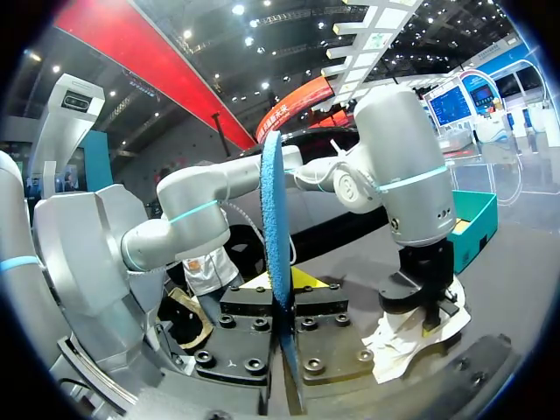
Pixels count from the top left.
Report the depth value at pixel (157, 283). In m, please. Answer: 0.42 meters
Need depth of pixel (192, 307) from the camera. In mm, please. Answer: 1518 millimeters
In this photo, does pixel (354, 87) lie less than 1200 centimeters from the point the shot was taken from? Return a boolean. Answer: true
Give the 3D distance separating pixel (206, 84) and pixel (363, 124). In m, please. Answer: 5.96 meters
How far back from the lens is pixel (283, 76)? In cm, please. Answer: 530 centimeters
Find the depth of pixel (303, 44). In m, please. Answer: 4.19 meters
